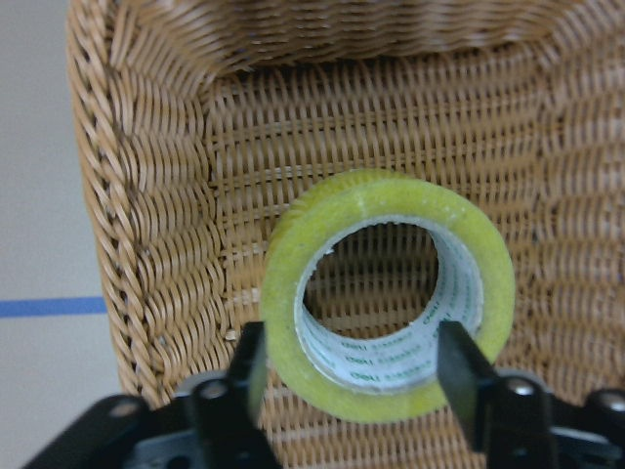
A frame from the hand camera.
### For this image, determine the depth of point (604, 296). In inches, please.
8.6

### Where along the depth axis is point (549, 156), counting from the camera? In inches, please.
9.3

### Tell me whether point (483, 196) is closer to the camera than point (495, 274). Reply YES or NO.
NO

